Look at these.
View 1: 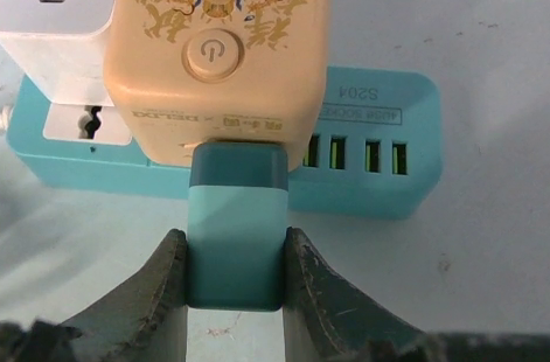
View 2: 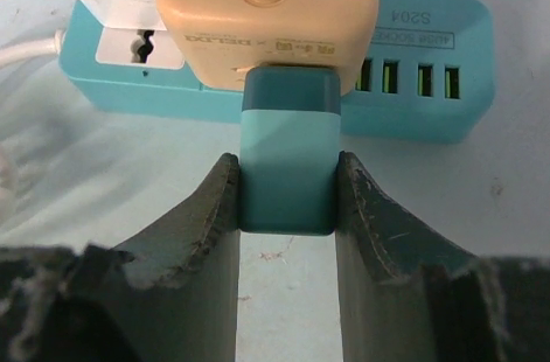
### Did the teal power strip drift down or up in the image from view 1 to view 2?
Up

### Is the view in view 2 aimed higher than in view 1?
No

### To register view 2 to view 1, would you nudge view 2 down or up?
Down

